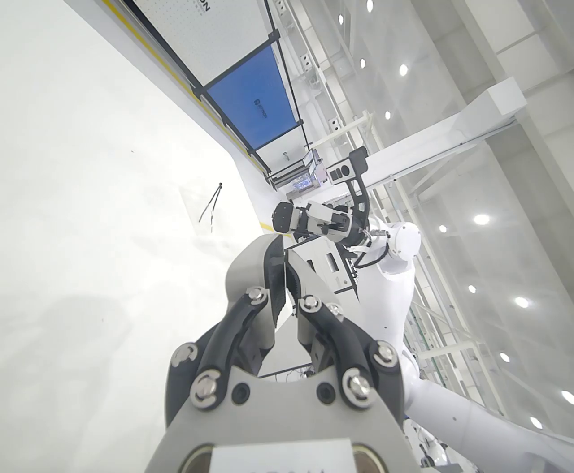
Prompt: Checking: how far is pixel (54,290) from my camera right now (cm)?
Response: 15.3 centimetres

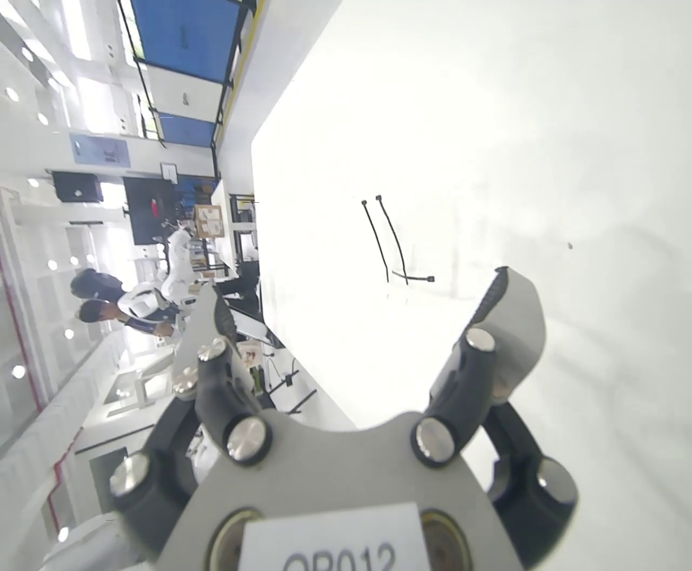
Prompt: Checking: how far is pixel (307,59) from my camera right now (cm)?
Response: 38.2 centimetres

